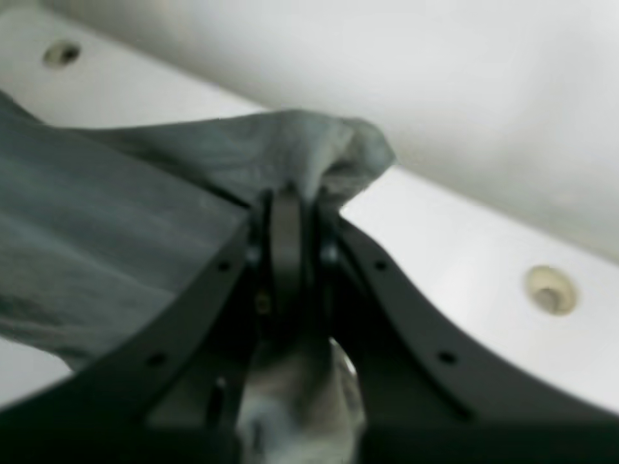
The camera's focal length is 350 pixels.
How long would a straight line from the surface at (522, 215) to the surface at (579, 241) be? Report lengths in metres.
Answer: My estimate is 0.079m.
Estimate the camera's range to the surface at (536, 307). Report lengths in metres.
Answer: Approximately 0.443m.
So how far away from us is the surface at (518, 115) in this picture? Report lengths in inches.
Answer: About 16.6in.
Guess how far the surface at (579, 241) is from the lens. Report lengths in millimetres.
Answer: It's about 497mm away.
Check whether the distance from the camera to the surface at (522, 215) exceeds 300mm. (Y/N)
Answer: Y
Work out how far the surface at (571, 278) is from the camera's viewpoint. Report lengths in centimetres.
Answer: Roughly 46.2cm.
